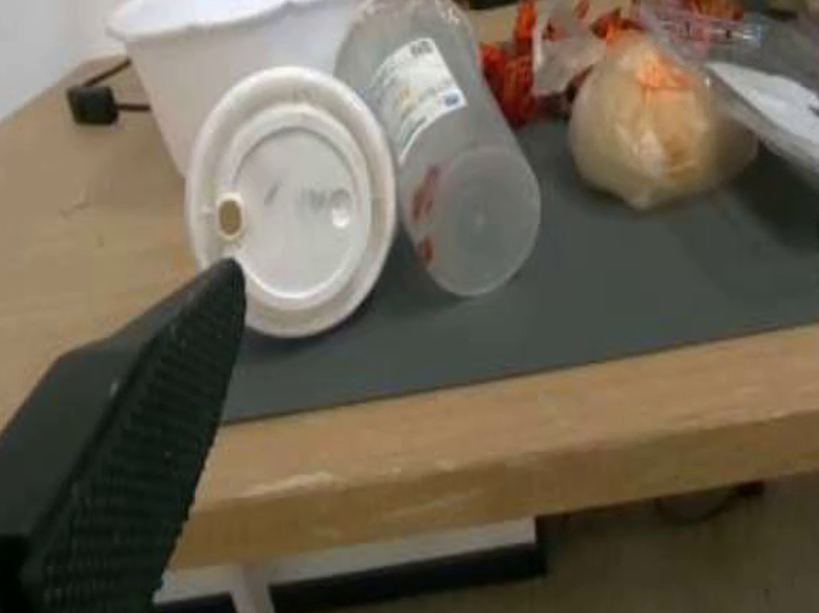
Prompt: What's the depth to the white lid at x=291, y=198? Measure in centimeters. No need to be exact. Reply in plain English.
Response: The estimated depth of the white lid at x=291, y=198 from the camera is 29 cm.

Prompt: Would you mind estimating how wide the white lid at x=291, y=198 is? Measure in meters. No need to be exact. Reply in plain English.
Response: The span of the white lid at x=291, y=198 from edge to edge is 0.09 m.

